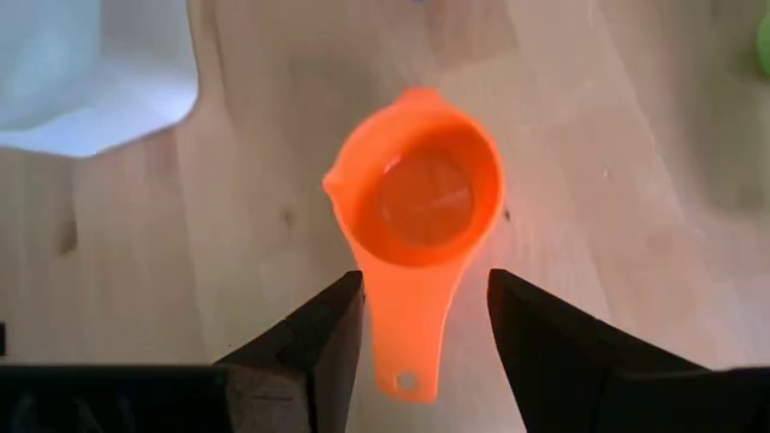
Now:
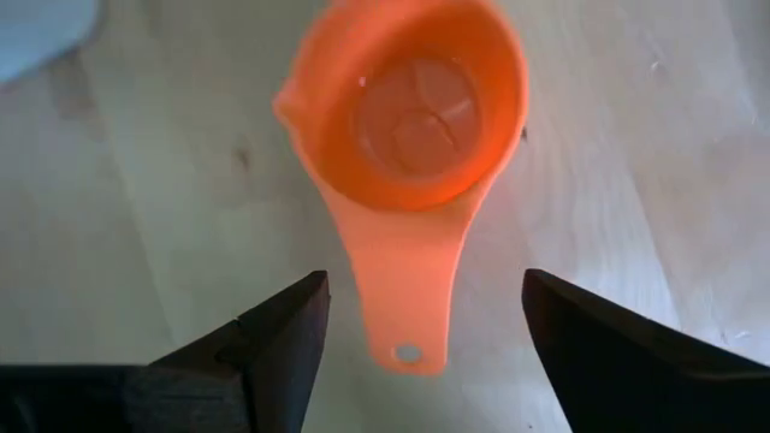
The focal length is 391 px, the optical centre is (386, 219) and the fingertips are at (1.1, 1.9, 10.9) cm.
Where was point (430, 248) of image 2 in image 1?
[429, 295]
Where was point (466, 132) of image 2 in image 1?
[462, 211]
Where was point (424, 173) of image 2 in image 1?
[428, 239]
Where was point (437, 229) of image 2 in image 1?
[435, 280]
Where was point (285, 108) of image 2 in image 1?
[330, 185]
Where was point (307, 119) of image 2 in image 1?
[345, 194]
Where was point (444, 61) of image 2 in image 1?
[446, 160]
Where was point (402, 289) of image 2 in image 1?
[405, 326]
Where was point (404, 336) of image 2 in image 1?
[404, 366]
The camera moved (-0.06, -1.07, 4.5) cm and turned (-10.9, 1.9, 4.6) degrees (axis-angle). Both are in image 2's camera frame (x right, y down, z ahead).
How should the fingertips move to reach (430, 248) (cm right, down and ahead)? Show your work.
Same point in image 1: (429, 295)
Lens distortion: small
With the camera's turn undone = (429, 295) rotated by (10.9, -1.9, -4.6) degrees = (418, 217)
Shift in y = 217 - 248 = -31 px
Pixels from centre = 217 - 219 = -2 px
Depth = (focal length * move down - pixels from centre * move ahead) / shift = (391 * (-1.07) - (-2) * 4.5) / (-31) = (-418.37 - (-9)) / (-31) = -409.37 / (-31) = 13.2 cm
Right of the camera = (x - centre x) * depth / focal length = (430 - 386) * 13.2 / 391 = 1.5 cm
Down from the camera = (y - centre y) * depth / focal length = (248 - 219) * 13.2 / 391 = 1.0 cm
Offset = (right, down, depth) - fingertips = (1.5, 1.0, 13.2) - (1.1, 1.9, 10.9) = (0.4, -0.9, 2.3) cm
Is that point where the fingertips would close? no
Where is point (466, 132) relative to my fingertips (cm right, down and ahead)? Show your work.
Same point in image 1: (462, 211)
Lens distortion: small
With the camera's turn undone = (462, 211) rotated by (10.9, -1.9, -4.6) degrees = (446, 130)
Shift in x = 446 - 466 = -20 px
Pixels from centre = 446 - 386 = 60 px
Depth = (focal length * move right - pixels from centre * move ahead) / shift = (391 * (-0.06) - 60 * 4.5) / (-20) = (-23.46 - 270) / (-20) = -293.46 / (-20) = 14.7 cm
Right of the camera = (x - centre x) * depth / focal length = (466 - 386) * 14.7 / 391 = 3.0 cm
Down from the camera = (y - centre y) * depth / focal length = (132 - 219) * 14.7 / 391 = -3.3 cm
Offset = (right, down, depth) - fingertips = (3.0, -3.3, 14.7) - (1.1, 1.9, 10.9) = (1.9, -5.2, 3.8) cm
Is that point where the fingertips would close? no
